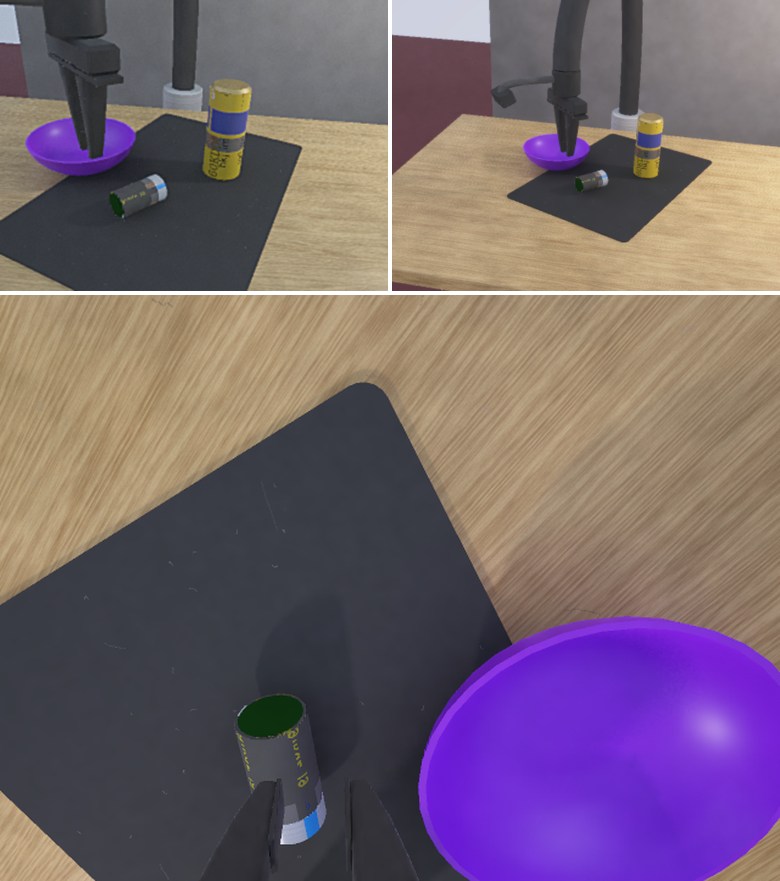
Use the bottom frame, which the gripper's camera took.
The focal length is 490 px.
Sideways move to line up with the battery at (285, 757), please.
Left 0.6 inches.

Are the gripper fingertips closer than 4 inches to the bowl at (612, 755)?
Nope.

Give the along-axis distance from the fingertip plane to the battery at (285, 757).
1.8 inches.

